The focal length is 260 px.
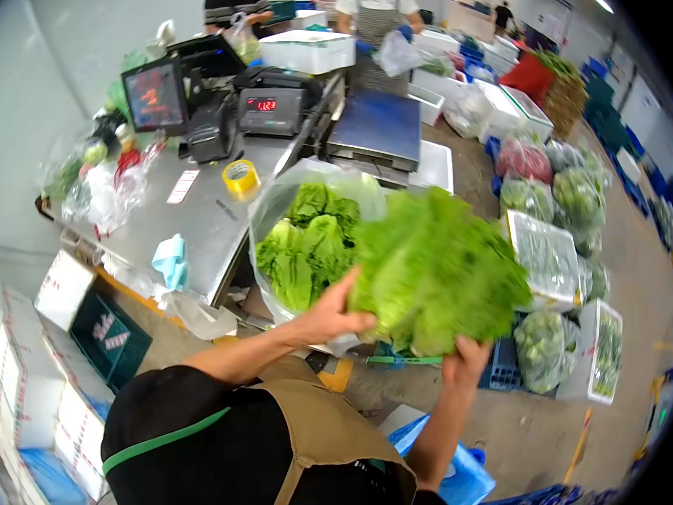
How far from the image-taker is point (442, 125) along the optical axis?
2.125m

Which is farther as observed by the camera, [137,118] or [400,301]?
[137,118]

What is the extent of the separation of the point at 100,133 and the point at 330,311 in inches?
66.18

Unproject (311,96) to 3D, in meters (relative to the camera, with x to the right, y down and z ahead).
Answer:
(-0.083, -0.642, 0.923)

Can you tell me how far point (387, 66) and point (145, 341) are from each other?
2.110m

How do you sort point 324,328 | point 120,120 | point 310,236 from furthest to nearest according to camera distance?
point 120,120 → point 310,236 → point 324,328

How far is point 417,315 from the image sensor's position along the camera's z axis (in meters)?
0.307

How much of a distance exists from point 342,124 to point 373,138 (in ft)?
0.635

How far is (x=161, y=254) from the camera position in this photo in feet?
2.100

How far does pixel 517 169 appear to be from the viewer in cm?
143.3

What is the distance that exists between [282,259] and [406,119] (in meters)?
1.187

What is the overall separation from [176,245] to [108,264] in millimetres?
540

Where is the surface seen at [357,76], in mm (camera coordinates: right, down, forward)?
(179, -1198, 1469)

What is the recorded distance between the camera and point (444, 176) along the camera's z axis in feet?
4.934

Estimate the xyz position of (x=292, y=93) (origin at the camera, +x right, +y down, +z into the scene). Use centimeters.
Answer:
(-13.8, -56.2, 77.9)

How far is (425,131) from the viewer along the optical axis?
2.092 meters

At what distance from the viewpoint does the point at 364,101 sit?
1.390 meters

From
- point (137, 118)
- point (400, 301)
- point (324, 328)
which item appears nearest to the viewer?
point (400, 301)

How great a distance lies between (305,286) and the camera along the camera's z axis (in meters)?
0.593

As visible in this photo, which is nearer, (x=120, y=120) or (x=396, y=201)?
(x=396, y=201)

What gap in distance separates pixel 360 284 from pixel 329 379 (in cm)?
115.0

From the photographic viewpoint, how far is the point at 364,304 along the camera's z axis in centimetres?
28.4
